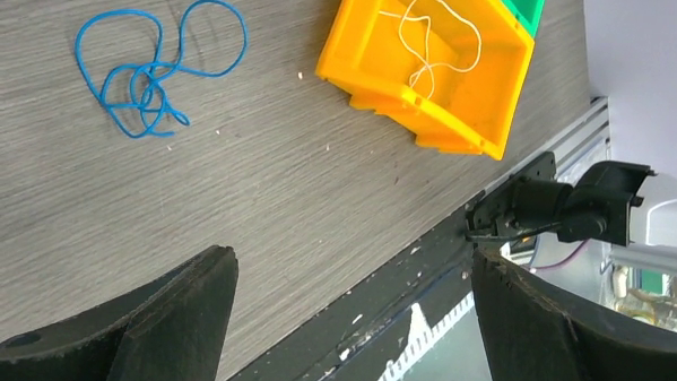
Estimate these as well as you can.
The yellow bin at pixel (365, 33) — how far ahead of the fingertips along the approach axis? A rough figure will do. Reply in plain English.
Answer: The forward distance from the fingertips along the approach axis to the yellow bin at pixel (365, 33) is 0.22m.
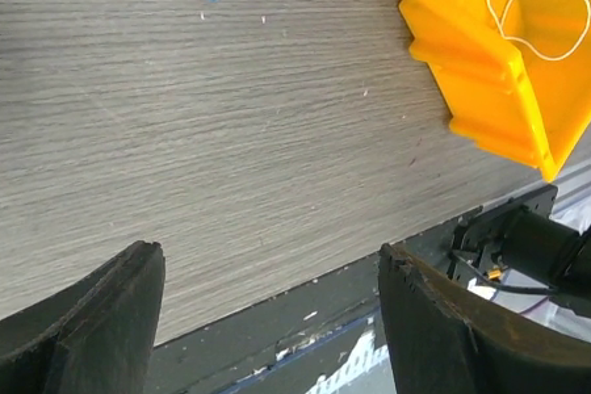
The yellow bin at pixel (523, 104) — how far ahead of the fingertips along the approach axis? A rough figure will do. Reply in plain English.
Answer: The forward distance from the fingertips along the approach axis to the yellow bin at pixel (523, 104) is 0.14m.
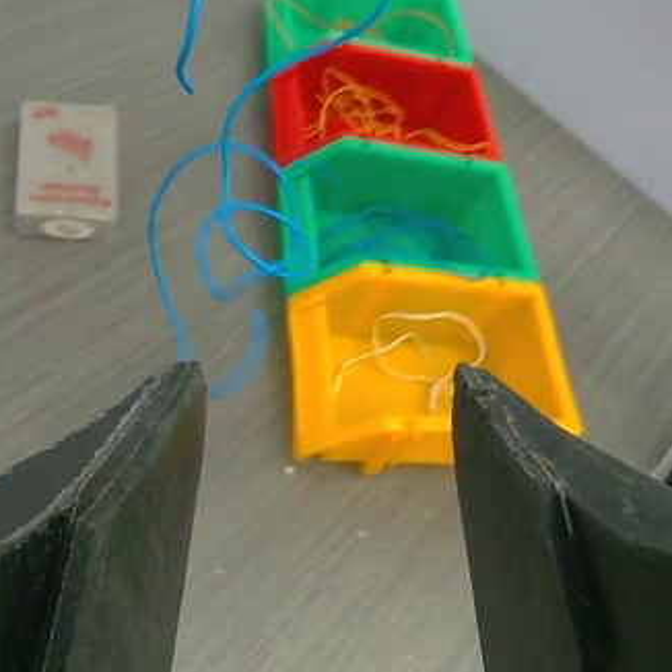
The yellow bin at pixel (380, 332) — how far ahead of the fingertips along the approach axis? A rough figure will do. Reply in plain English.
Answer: The forward distance from the fingertips along the approach axis to the yellow bin at pixel (380, 332) is 0.27m.
